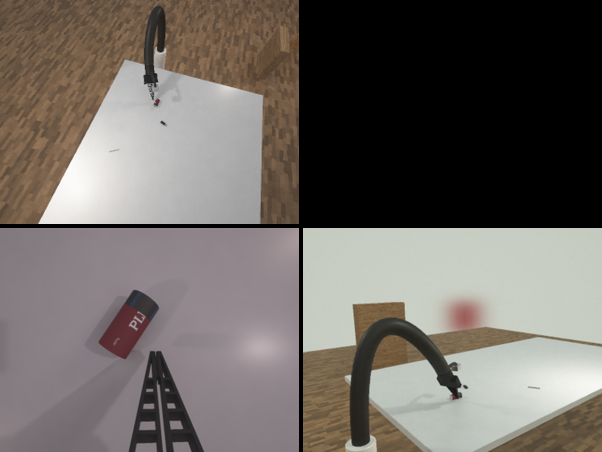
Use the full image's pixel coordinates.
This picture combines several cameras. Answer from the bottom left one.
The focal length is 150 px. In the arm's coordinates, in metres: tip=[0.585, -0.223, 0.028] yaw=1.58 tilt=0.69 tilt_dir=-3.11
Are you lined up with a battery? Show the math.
Battery: at (129, 324)
Where the gripper would land if lowered straight down: (154, 354)
Gap right in the picture: about -0.020 m
Gap up in the picture: about 0.023 m
Picture right, in the arm's axes = (cos(yaw), sin(yaw)) = (cos(1.58), sin(1.58)) = (-0.009, 1.000)
Picture up, in the arm's axes = (-sin(yaw), cos(yaw)) = (-1.000, -0.009)
Move = gap right * picture right + gap up * picture up = -0.020 * (-0.009, 1.000) + 0.023 * (-1.000, -0.009) = (-0.023, -0.020) m
New position = tip + move = (0.585, -0.223) + (-0.023, -0.020) = (0.562, -0.243) m
Length of the move = sqrt((-0.023)^2 + (-0.020)^2) = 0.030 m
Lined up (within 0.02 m)? 0.030 >= 0.02, so no
